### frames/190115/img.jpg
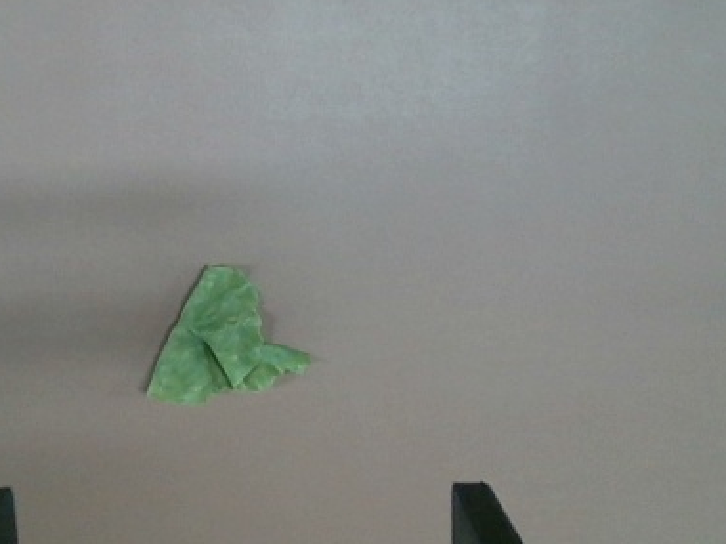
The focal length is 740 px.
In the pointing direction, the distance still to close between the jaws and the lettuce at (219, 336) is 39.1 cm.
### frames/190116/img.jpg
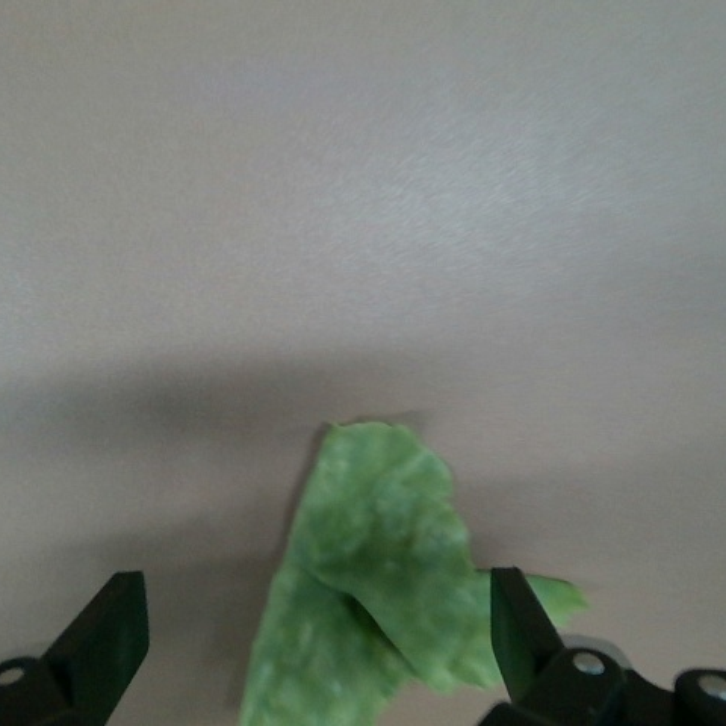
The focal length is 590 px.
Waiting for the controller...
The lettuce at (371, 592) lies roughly 4.0 cm from the fingertips.
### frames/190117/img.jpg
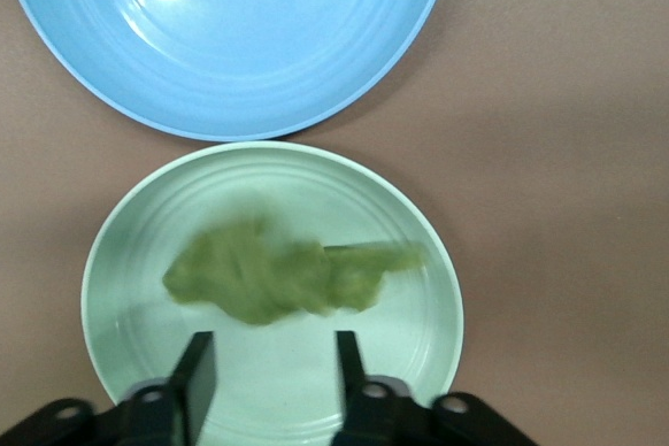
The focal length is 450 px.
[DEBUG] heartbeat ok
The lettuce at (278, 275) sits 22.9 cm from the camera.
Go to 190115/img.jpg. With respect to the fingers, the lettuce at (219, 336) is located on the left.
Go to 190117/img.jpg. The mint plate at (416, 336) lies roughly 10.0 cm from the fingertips.
